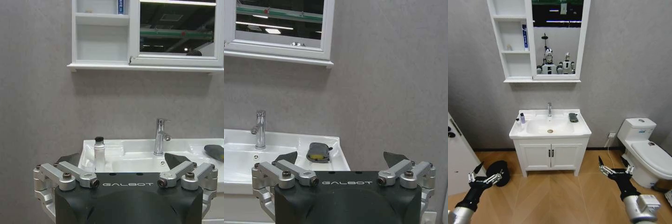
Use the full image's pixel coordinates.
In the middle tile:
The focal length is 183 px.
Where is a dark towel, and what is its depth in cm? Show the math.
Location: (318, 152)
Endpoints: (308, 150), (329, 155)
Apparent span = √((329 - 308)² + (155 - 150)²) = 22 px
Physical span ≈ 9.9 cm
Depth = focal length × physical span / apparent span = 183 × 9.9 / 22 = 82.4 cm
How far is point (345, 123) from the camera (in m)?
1.010
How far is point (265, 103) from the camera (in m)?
0.961
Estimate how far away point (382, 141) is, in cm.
103.7
